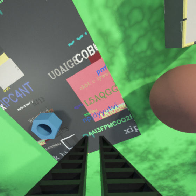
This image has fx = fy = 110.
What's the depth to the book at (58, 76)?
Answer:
10.1 centimetres
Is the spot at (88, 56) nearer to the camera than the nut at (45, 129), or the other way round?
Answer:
the spot at (88, 56)
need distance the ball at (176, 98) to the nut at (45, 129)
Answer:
13.0 centimetres
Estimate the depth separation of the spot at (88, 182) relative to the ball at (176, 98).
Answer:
12.8 centimetres
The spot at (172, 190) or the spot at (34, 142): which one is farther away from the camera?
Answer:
the spot at (172, 190)
